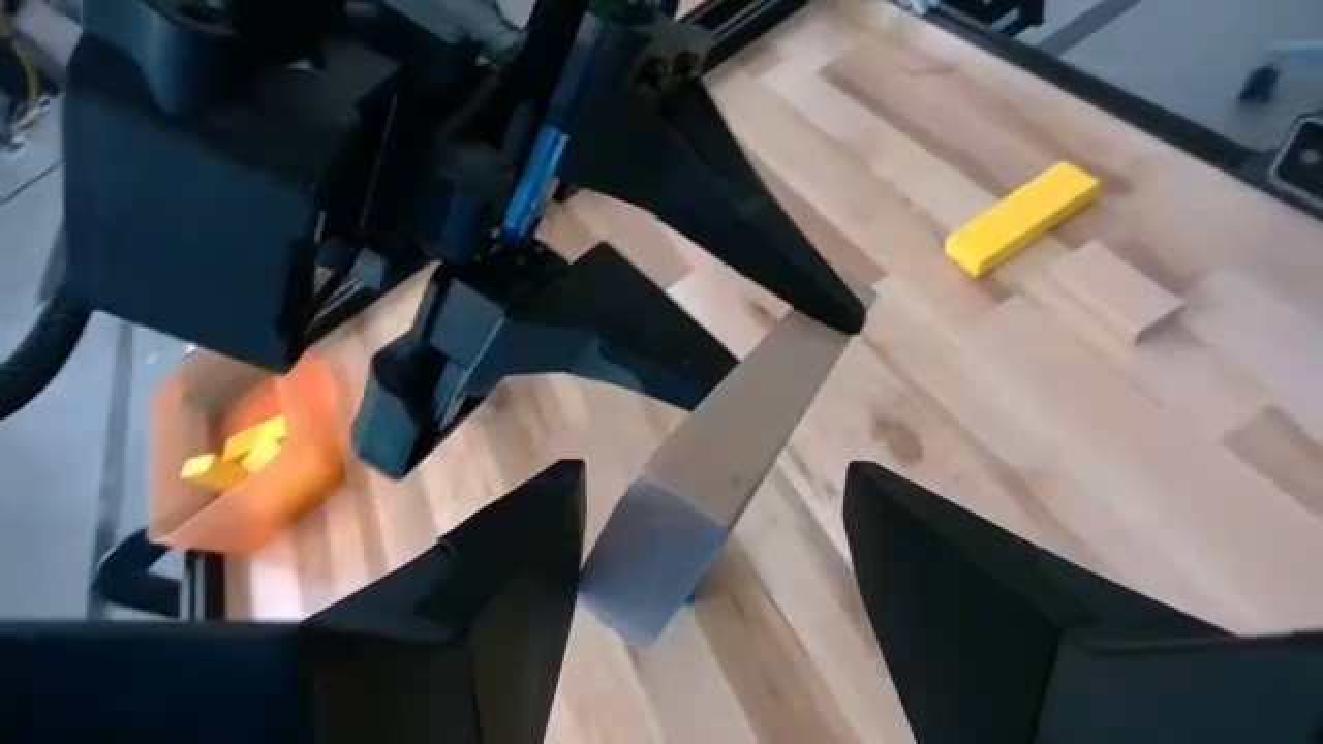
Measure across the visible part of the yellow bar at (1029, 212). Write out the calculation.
Physical size: about 9.5 cm
Opposite edges: (956, 261), (1087, 174)
Size in pixels = sqrt((1087 - 956)^2 + (261 - 174)^2) = 157 px
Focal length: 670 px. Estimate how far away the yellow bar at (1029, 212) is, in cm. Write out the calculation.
Distance = focal length * physical size / size in pixels = 670 * 9.5 / 157 = 40.5 cm
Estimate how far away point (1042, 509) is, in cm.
33.8
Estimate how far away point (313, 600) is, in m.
0.48
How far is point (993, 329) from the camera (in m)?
0.40
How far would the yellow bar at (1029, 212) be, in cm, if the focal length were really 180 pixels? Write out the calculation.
Distance = focal length * physical size / size in pixels = 180 * 9.5 / 157 = 10.9 cm
